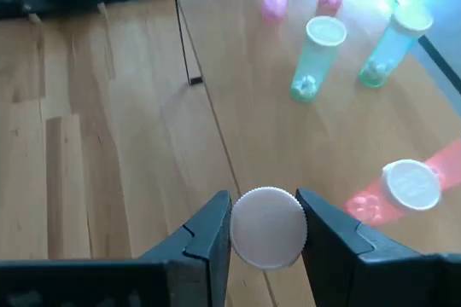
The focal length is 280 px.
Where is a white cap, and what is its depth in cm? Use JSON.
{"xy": [269, 230], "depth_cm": 8.9}
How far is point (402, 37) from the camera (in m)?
0.19
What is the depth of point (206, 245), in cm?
6.4
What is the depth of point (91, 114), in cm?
38.0
